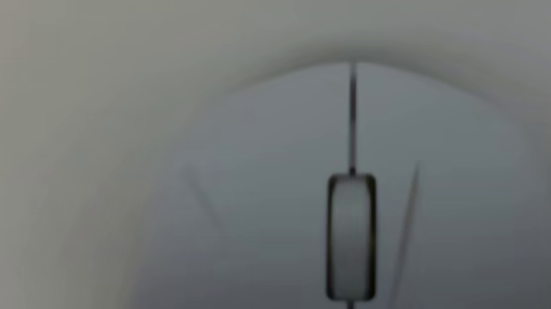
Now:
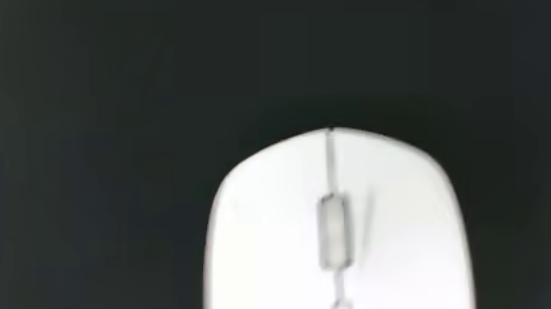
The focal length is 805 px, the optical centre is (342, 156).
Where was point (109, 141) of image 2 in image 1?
out of view
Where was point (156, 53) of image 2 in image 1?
out of view
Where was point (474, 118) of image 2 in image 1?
out of view
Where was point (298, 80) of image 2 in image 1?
out of view
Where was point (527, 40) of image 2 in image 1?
out of view
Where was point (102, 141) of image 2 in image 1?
out of view
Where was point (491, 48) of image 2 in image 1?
out of view
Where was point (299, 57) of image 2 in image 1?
out of view
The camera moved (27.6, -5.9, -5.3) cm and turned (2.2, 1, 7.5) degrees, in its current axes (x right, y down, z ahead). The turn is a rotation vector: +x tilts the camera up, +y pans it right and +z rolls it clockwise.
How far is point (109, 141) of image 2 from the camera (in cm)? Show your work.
In image 1: out of view, so can't triangulate
Depth ~ 18.1 cm
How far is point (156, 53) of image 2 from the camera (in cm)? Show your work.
In image 1: out of view, so can't triangulate
Depth ~ 17.8 cm
